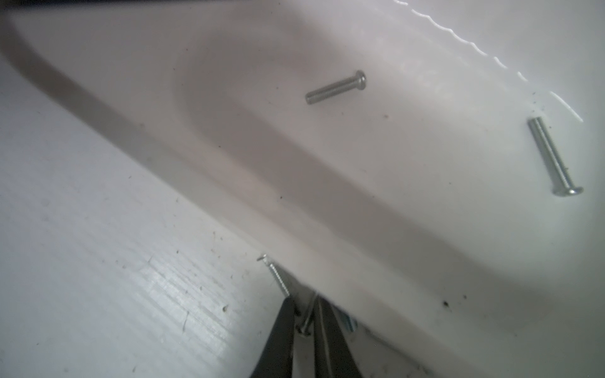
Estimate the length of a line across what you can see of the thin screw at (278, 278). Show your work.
Physical span ~ 2.2 cm
Edge pixels: (260, 256), (290, 293)
Apparent span = sqrt((290 - 260)**2 + (293 - 256)**2) = 48 px
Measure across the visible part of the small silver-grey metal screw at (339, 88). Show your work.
Physical span ~ 3.8 cm
Edge pixels: (307, 103), (365, 77)
Apparent span = sqrt((365 - 307)**2 + (103 - 77)**2) = 64 px
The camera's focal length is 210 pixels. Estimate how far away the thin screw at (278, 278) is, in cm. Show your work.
Distance from the camera = focal length * physical span / apparent span = 210 * 2.2 / 48 = 9.6 cm
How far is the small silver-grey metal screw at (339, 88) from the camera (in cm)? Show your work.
Distance from the camera = focal length * physical span / apparent span = 210 * 3.8 / 64 = 12.5 cm
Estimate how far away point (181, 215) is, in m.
0.105
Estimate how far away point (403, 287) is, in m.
0.106
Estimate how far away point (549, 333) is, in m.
0.107
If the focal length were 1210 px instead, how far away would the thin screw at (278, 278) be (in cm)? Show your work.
Distance from the camera = focal length * physical span / apparent span = 1210 * 2.2 / 48 = 55.5 cm
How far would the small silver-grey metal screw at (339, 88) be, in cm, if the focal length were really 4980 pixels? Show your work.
Distance from the camera = focal length * physical span / apparent span = 4980 * 3.8 / 64 = 295.7 cm
